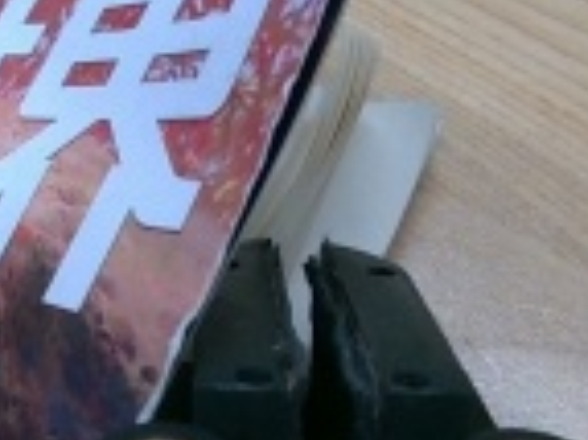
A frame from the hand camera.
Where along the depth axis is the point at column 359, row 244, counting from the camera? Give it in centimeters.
Around 12.3 cm.
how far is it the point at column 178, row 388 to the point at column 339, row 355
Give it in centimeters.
Approximately 1.6 cm.
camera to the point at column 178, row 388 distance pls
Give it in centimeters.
The depth is 7.8 cm.
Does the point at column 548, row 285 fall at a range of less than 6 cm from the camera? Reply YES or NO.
NO
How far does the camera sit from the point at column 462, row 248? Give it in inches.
The point at column 462, row 248 sits about 4.9 in away.
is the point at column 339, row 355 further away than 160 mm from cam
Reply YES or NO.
NO
